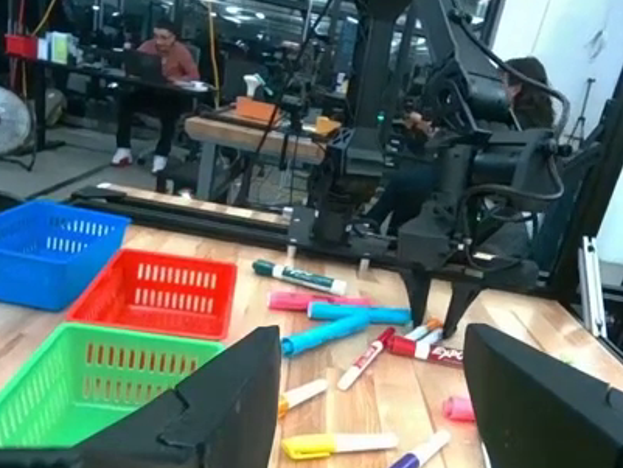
Side of the red basket at column 163, row 294 with respect to the end effector: left or right?

left

Estimate the straight-line distance from the gripper tips to the blue marker at column 350, row 325. Use centimeters.

41.8

Estimate how far from the lens the red basket at column 163, row 294 is. Use centimeters.

50.2

